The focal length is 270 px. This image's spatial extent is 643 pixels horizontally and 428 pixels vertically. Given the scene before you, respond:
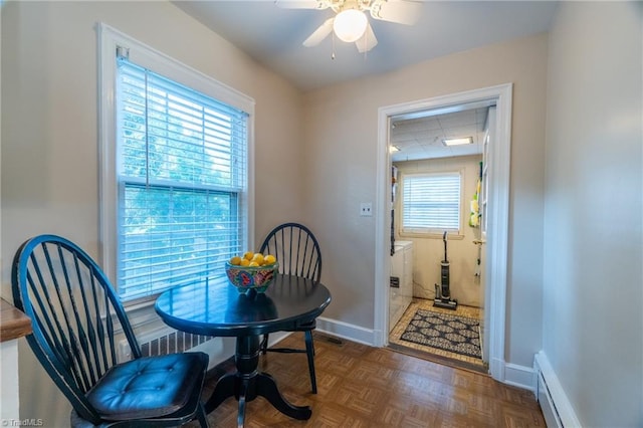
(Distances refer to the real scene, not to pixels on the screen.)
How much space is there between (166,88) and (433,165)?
153 inches

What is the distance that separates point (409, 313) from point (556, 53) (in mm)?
2877

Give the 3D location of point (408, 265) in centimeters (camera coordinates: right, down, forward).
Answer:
(116, 69, 356)

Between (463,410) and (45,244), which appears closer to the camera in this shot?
(45,244)

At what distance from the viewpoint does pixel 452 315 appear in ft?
11.0

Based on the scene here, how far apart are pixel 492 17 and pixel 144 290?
260cm

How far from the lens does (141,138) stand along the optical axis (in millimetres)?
1434

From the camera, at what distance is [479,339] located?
8.66ft

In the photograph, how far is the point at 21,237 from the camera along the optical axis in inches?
41.8

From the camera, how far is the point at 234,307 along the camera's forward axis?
123cm

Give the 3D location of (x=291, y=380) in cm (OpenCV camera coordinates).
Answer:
(-20, 114, 183)

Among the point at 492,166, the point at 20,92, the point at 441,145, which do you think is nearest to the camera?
the point at 20,92

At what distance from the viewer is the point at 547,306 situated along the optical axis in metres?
1.65

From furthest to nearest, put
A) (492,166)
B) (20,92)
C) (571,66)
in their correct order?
(492,166), (571,66), (20,92)

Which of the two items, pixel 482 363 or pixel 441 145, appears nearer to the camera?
pixel 482 363

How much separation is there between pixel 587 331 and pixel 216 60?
8.15 feet

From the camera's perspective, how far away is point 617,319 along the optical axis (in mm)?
855

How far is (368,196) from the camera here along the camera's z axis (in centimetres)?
236

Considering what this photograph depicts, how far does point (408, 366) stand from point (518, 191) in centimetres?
150

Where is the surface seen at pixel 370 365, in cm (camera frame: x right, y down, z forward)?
(37, 116, 204)

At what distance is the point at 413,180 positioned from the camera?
4.46 metres

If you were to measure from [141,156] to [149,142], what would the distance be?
0.09 metres
